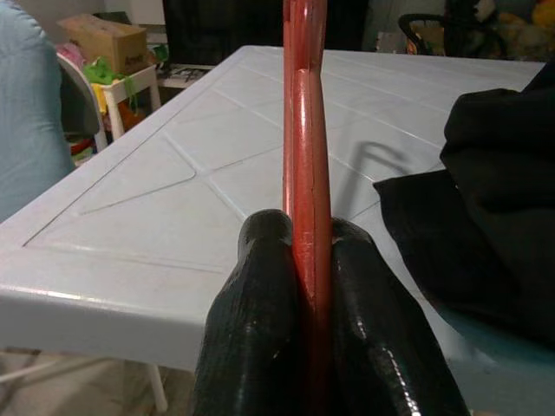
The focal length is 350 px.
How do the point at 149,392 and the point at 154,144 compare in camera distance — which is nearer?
the point at 154,144

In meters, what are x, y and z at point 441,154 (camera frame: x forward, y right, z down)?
(0.307, 0.139, -0.047)

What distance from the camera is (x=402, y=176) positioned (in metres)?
0.278

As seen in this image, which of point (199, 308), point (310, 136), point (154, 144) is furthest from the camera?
point (154, 144)

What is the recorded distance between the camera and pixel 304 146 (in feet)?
0.299

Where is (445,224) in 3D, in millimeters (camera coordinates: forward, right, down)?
(194, 90, 9)

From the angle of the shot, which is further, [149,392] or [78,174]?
[149,392]

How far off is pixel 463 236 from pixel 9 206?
0.748 m

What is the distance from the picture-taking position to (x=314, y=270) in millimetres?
70

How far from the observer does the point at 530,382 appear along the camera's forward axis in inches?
5.54

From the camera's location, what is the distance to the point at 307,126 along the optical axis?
0.095 metres

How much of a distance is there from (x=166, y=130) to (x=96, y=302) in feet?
0.681

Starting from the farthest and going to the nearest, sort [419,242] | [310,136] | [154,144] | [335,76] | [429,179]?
[335,76] > [154,144] > [429,179] > [419,242] > [310,136]

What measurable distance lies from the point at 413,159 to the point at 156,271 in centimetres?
23.1

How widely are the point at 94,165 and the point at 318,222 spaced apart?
0.236 meters

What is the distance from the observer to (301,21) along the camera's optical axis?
110mm

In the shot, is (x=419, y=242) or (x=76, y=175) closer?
(x=419, y=242)

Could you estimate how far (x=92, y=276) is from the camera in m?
0.169

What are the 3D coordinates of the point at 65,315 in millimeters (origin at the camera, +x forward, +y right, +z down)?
(156, -96, 47)

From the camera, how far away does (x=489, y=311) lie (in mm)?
155

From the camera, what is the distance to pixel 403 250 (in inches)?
7.72

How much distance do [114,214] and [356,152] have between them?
202mm

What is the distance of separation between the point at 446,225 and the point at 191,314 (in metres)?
0.140
